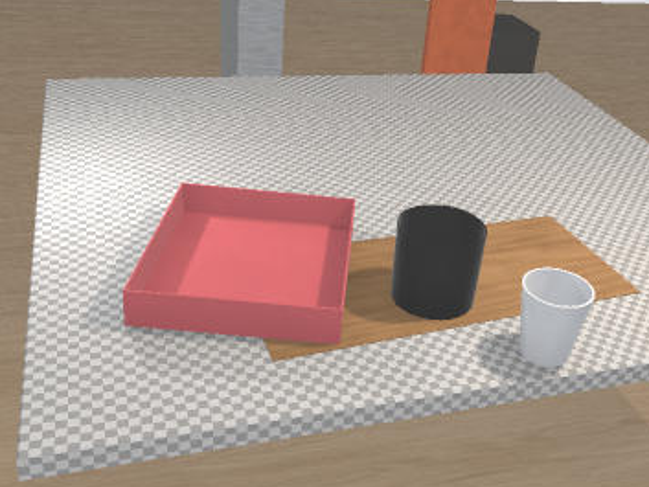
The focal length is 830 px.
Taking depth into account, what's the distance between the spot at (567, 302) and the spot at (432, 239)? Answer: 18.8 centimetres
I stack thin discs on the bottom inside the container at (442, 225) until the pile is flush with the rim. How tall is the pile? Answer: 8.9 centimetres
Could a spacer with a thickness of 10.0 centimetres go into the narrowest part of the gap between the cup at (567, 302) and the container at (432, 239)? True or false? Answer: false
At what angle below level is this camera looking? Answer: 30°
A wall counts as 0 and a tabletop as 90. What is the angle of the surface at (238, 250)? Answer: 90°
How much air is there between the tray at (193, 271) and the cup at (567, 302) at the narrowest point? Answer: 19.3 centimetres
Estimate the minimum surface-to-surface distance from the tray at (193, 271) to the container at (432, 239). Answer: 5.3 centimetres
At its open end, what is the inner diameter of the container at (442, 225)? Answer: 10.2 centimetres
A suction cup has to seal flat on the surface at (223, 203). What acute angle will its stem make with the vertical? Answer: 90°
